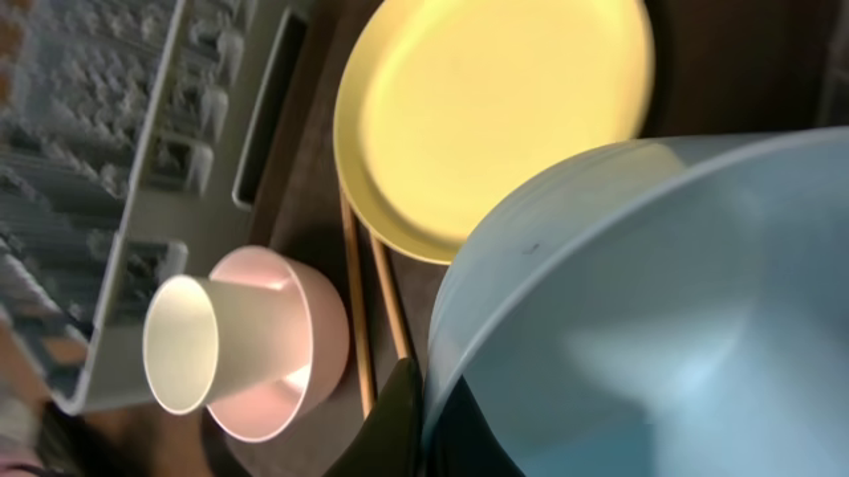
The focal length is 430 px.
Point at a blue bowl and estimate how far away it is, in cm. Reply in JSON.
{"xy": [641, 323], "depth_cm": 13.2}
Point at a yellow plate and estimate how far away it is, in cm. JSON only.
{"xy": [494, 85], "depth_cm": 24.5}
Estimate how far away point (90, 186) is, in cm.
49.9
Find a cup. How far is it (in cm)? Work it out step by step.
Location: (228, 338)
Opposite edges: (203, 279), (244, 389)
Span in the image = sqrt((244 - 203)**2 + (389 - 279)**2) = 117 px
Actual span ~ 6.6 cm
Distance from the camera = focal length * actual span / span in the image = 430 * 6.6 / 117 = 24.3 cm
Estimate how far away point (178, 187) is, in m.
0.292
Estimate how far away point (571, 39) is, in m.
0.221
